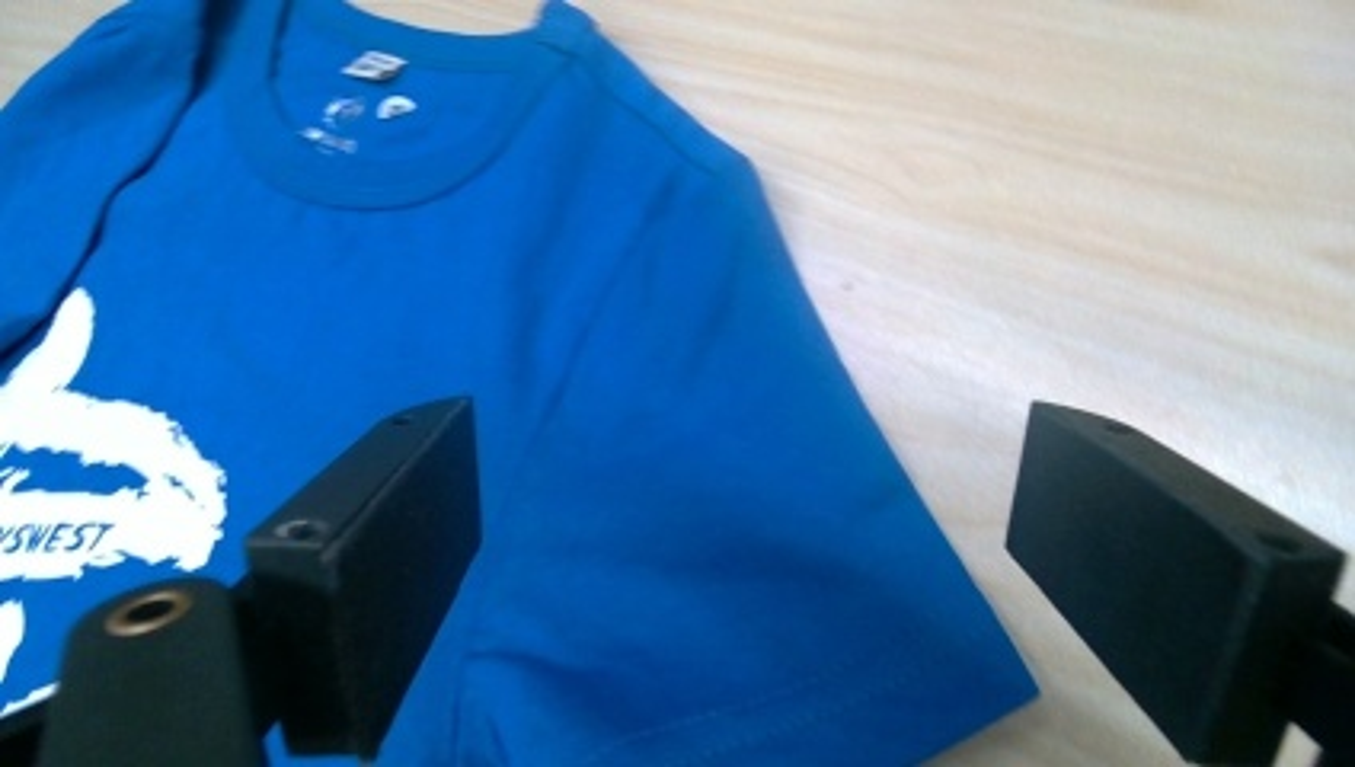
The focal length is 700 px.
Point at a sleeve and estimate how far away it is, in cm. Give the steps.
Location: (739, 621)
Edges: (487, 649), (879, 434)
Size in pixels = sqrt((879 - 487)^2 + (649 - 434)^2) = 447 px
Actual size: about 8.6 cm
Depth = focal length * actual size / size in pixels = 700 * 8.6 / 447 = 13.5 cm
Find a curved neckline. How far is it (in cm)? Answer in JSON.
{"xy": [330, 180], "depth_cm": 19.7}
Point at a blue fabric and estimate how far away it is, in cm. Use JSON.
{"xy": [295, 263], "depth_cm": 18.8}
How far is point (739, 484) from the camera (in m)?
0.137
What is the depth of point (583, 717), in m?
0.123
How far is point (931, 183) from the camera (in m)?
0.158
